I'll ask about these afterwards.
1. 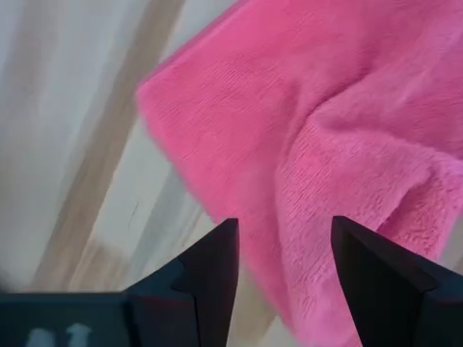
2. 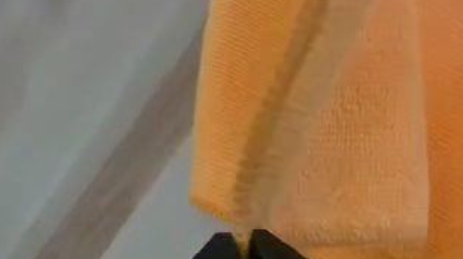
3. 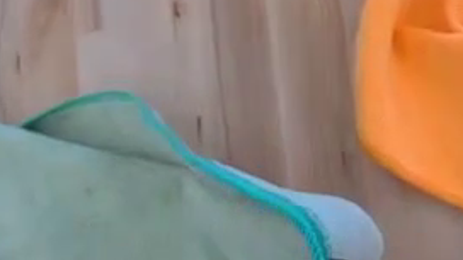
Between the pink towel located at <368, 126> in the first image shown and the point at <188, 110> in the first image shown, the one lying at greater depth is the point at <188, 110> in the first image shown.
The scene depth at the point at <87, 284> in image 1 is 11.7 inches.
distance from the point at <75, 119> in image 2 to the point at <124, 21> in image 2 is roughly 2.2 inches
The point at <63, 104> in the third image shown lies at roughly 14.6 inches from the camera.
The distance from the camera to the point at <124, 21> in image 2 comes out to 9.7 inches.
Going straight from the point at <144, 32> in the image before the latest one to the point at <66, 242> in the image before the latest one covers 4.4 inches.
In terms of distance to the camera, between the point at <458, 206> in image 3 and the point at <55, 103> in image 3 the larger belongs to the point at <55, 103> in image 3.
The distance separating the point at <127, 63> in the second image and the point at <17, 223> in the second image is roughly 4.0 inches.
